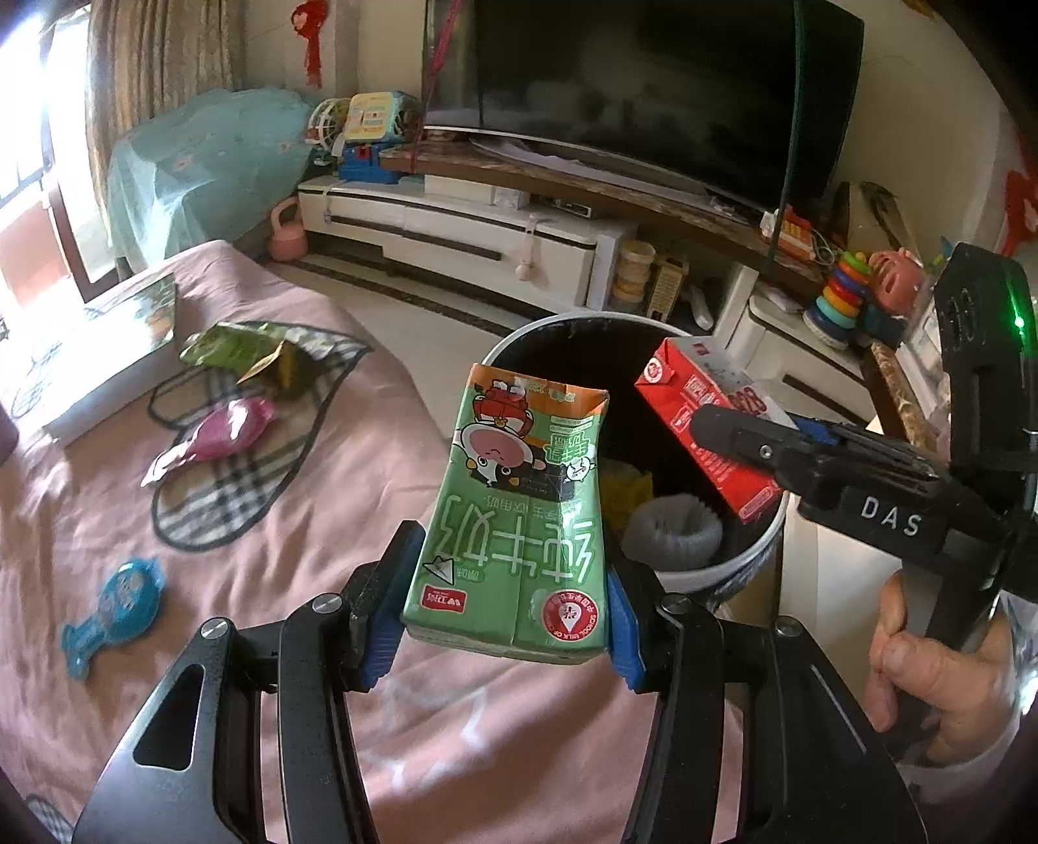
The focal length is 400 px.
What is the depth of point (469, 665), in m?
0.150
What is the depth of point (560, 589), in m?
0.089
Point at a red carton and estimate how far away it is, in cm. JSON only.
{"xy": [689, 373], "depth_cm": 16.1}
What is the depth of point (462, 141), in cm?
108.4
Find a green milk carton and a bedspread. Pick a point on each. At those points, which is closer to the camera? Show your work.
Green milk carton: at (510, 575), depth ≈ 9.0 cm
Bedspread: at (470, 748), depth ≈ 12.1 cm
Depths: 9.0 < 12.1
Answer: green milk carton
